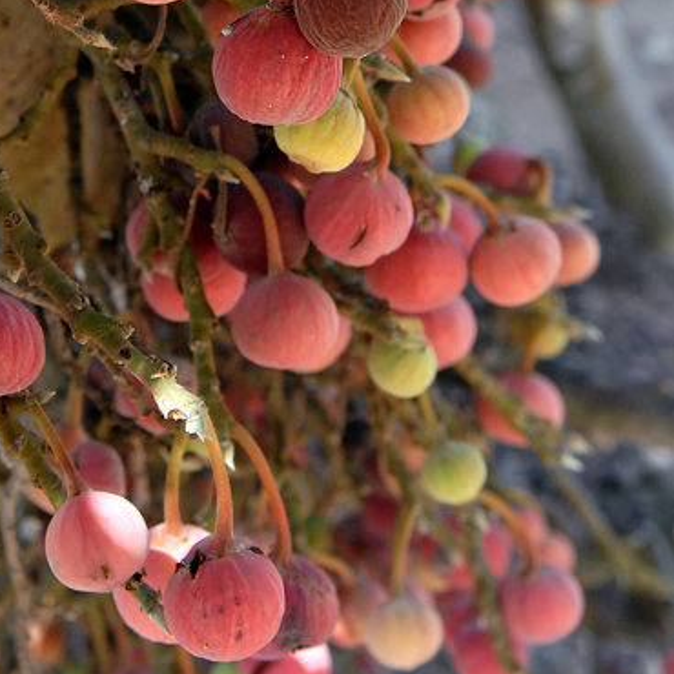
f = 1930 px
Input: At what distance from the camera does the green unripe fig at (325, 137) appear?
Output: 466 mm
